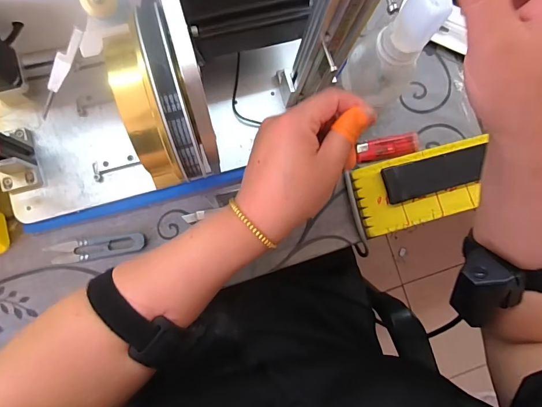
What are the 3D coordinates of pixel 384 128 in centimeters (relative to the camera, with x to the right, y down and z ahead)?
(13.7, -9.0, 43.8)

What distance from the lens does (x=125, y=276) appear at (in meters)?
0.270

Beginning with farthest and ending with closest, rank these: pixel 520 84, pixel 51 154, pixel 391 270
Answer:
pixel 391 270 > pixel 51 154 > pixel 520 84

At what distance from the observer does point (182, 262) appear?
26.3 cm

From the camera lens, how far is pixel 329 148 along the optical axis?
0.271 metres

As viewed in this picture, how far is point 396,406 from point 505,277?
0.122 metres

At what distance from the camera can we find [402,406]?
0.240 metres

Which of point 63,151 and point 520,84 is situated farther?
point 63,151

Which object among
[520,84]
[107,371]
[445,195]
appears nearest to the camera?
[520,84]

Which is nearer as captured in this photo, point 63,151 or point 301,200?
point 301,200

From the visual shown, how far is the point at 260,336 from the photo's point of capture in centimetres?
32.4

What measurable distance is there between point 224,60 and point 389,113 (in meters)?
0.204

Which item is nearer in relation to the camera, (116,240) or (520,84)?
(520,84)

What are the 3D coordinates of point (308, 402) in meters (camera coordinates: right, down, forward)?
(0.024, 0.127, 0.233)

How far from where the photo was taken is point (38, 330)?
0.823 feet

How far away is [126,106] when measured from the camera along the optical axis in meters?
0.226

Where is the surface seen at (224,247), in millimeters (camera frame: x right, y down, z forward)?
(-34, 32, 264)

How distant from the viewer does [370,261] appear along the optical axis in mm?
1094

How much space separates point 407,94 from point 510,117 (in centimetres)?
25.2

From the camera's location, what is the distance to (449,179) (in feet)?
1.388

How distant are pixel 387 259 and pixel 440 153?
72.0 centimetres

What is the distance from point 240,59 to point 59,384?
1.119 ft

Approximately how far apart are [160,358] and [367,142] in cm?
30.8
